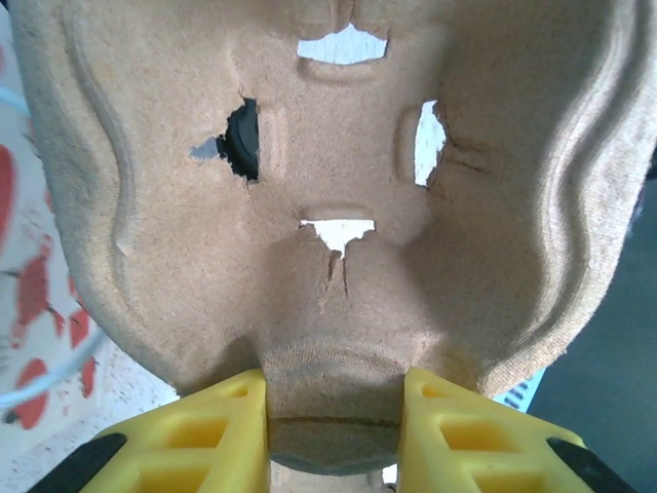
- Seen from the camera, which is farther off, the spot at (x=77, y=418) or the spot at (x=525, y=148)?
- The spot at (x=77, y=418)
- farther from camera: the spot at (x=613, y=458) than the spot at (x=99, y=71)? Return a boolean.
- True
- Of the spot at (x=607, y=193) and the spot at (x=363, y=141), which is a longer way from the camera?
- The spot at (x=363, y=141)
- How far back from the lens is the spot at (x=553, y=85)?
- 0.070 m
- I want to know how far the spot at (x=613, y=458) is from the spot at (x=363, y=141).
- 0.477 m
